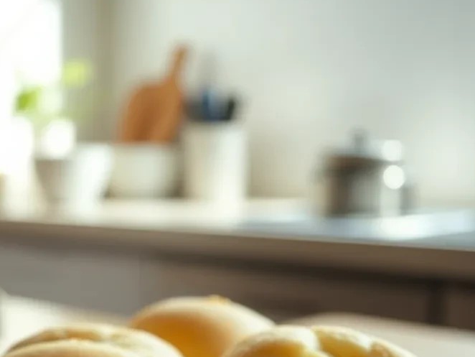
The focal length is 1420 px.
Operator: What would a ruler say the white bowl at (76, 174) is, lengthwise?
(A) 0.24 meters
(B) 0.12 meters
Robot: (B) 0.12 meters
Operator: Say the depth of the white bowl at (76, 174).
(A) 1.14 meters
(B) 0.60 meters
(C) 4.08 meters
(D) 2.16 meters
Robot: (D) 2.16 meters
